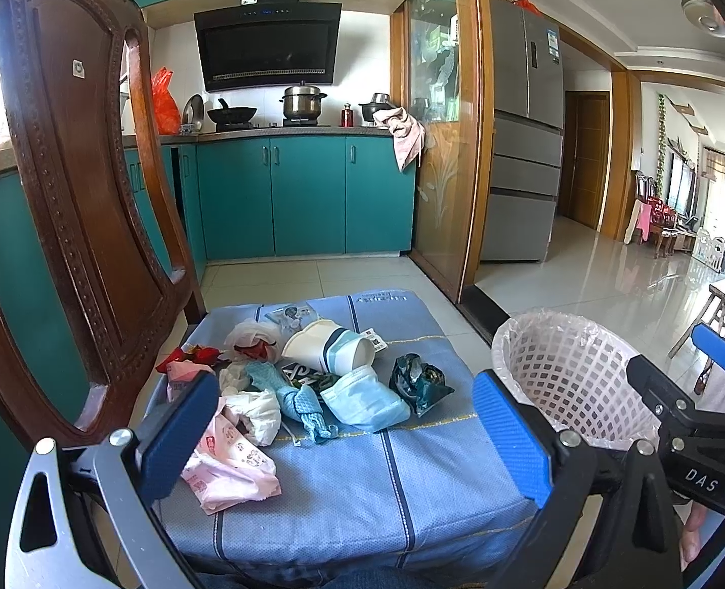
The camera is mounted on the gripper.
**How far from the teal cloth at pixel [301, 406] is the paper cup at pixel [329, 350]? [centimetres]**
6.9

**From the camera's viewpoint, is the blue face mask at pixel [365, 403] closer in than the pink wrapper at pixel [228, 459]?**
No.

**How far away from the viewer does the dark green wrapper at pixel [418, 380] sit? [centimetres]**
31.0

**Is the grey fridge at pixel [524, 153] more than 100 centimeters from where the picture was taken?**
Yes.

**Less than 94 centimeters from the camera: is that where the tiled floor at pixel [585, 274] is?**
No.

